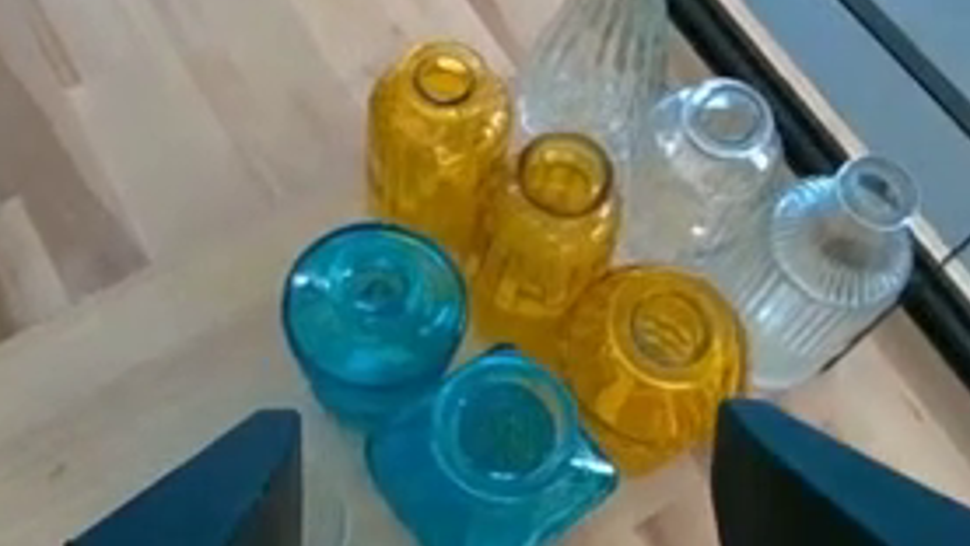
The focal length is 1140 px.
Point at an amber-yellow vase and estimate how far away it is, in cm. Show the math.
Pixel: (649, 362)
Edges: (614, 271), (696, 445)
Size in pixels = √((696 - 614)² + (445 - 271)²) = 192 px
True size ≈ 7.0 cm
Depth = focal length × true size / size in pixels = 1140 × 7.0 / 192 = 41.6 cm
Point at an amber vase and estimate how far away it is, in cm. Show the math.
Pixel: (548, 211)
Edges: (485, 214), (604, 265)
Size in pixels = √((604 - 485)² + (265 - 214)²) = 129 px
True size ≈ 4.9 cm
Depth = focal length × true size / size in pixels = 1140 × 4.9 / 129 = 43.3 cm
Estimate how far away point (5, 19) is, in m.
0.627
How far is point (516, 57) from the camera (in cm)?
63.1
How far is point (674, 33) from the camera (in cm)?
64.6
